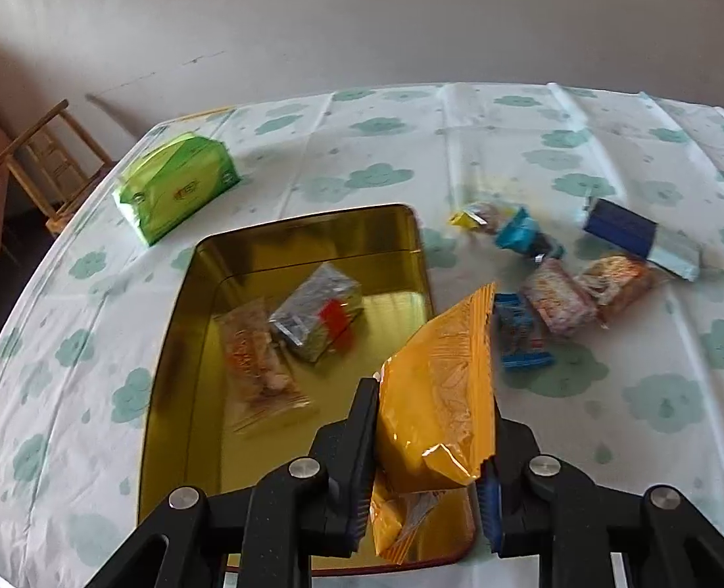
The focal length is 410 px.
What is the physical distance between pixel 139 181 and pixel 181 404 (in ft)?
0.877

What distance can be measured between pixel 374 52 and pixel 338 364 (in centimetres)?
113.0

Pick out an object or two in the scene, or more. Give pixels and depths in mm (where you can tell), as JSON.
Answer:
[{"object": "green tissue pack", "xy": [178, 187], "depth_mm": 394}, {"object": "open gold tin", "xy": [211, 262], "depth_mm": 314}, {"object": "orange snack packet", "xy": [438, 400], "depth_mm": 89}, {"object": "wooden chair", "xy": [53, 164]}]

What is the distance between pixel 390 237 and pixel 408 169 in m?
0.130

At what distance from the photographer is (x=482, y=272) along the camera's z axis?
0.982ft

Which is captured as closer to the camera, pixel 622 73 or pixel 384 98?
pixel 384 98

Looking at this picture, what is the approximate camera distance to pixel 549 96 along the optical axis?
49.4 cm

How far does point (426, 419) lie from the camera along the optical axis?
0.087 meters

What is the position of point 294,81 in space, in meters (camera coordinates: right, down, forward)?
(-0.244, -0.689, 1.189)

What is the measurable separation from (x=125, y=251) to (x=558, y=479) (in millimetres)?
470

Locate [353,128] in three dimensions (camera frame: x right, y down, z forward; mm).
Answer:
(-16, -209, 487)

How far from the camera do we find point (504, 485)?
68mm

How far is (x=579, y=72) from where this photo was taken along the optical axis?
998mm

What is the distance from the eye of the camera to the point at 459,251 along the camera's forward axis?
0.318 meters

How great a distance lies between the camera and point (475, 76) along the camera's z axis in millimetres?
1088

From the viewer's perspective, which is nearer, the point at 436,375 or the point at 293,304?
the point at 436,375

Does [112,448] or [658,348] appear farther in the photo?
[112,448]

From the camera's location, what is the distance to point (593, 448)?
198mm
